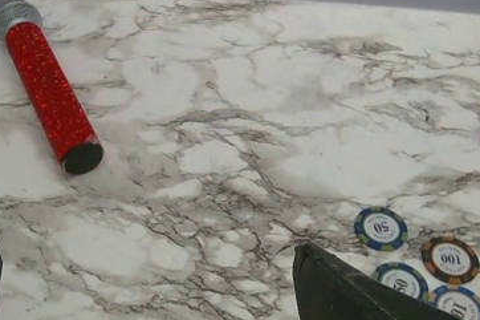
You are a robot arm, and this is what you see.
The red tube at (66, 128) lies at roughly 44.3 centimeters from the camera.
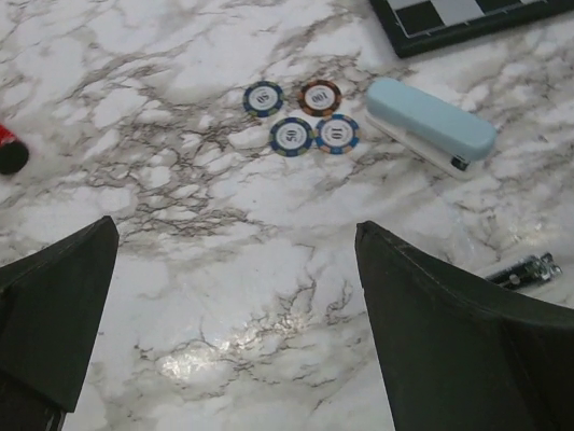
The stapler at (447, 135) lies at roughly 30.7 centimeters from the camera.
